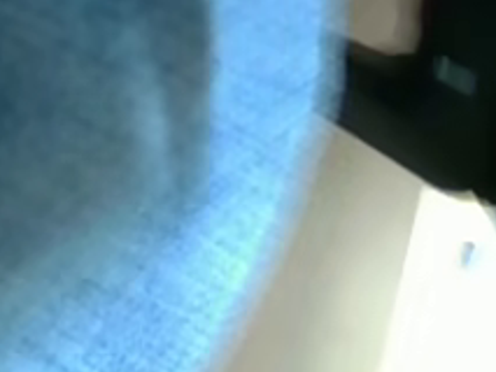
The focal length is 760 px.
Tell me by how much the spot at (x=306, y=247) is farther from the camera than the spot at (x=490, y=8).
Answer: 23.8 cm
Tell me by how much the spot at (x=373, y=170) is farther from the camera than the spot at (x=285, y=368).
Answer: 11.1 cm
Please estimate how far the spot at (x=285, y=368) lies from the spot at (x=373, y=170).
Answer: 16.4 cm
